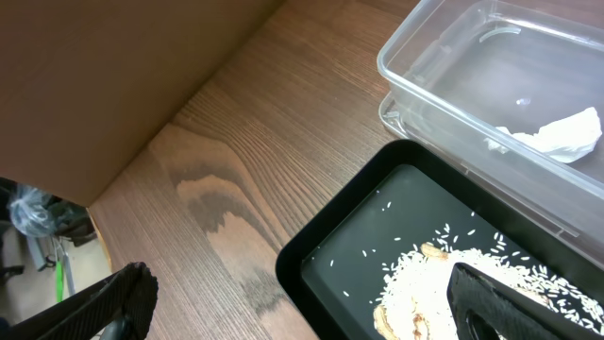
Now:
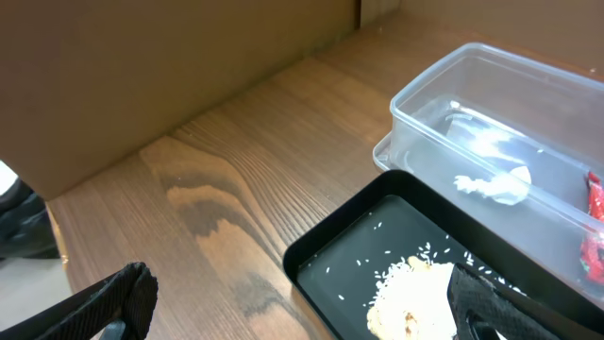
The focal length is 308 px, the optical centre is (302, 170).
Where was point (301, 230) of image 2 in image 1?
[304, 219]
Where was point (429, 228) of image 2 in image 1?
[450, 204]
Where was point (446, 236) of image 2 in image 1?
[471, 213]
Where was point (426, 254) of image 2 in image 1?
[444, 239]
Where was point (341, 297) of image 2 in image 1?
[346, 294]
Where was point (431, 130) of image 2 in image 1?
[430, 95]
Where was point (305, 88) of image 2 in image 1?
[300, 31]
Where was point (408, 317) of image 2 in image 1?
[417, 319]
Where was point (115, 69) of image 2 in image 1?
[88, 75]
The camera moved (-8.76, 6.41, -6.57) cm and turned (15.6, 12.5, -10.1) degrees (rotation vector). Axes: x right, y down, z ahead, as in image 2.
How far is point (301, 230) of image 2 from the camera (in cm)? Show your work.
Same point in image 1: (304, 219)
Lens distortion: small
With the camera's turn undone = (304, 219) rotated by (-15.6, -12.5, 10.1) degrees = (215, 307)
Disparity in x = 215 − 301 = -86 px
Pixels from centre = 215 − 302 = -87 px
Depth = (focal length × move right − pixels from centre × move ahead) ÷ disparity = (308 × (-8.76) − (-87) × (-6.57)) ÷ (-86) = (-2698.08 − 571.59) ÷ (-86) = -3269.67 ÷ (-86) = 38.0 cm
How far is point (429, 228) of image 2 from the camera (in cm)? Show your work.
Same point in image 1: (450, 204)
Lens distortion: small
With the camera's turn undone = (450, 204) rotated by (-15.6, -12.5, 10.1) degrees = (367, 308)
Disparity in y = 308 − 228 = 80 px
Pixels from centre = 308 − 170 = 138 px
Depth = (focal length × move down − pixels from centre × move ahead) ÷ disparity = (308 × 6.41 − 138 × (-6.57)) ÷ 80 = (1974.28 − (-906.66)) ÷ 80 = 2880.94 ÷ 80 = 36.0 cm
